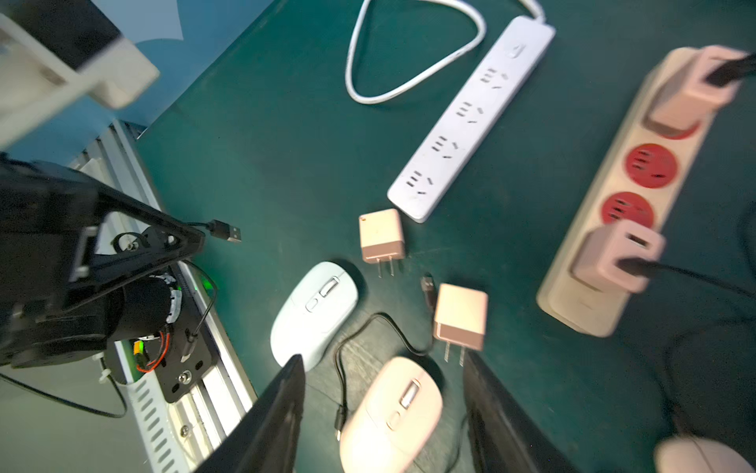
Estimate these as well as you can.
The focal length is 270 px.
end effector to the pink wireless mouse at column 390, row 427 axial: 0.062 metres
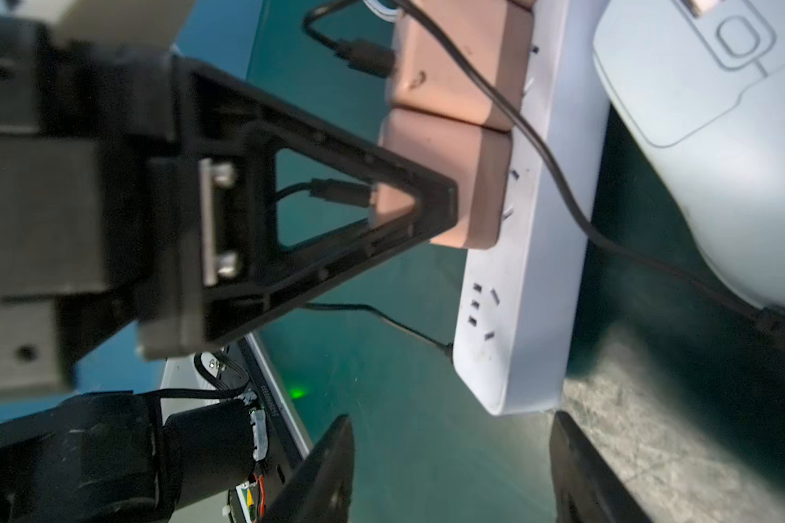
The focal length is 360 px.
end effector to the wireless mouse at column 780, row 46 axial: 0.027 metres
